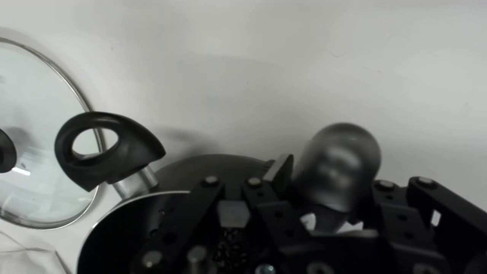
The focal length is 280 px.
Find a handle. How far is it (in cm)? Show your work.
Position in the image: (137, 148)
Opposite edges: (60, 166), (142, 126)
Size in pixels = √((142 − 60)² + (166 − 126)²) = 91 px
Physical size ≈ 7.3 cm
Distance = focal length × physical size ÷ size in pixels = 280 × 7.3 ÷ 91 = 22.5 cm
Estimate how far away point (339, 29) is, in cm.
25.3
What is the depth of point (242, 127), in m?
0.300
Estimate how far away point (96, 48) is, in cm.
30.3
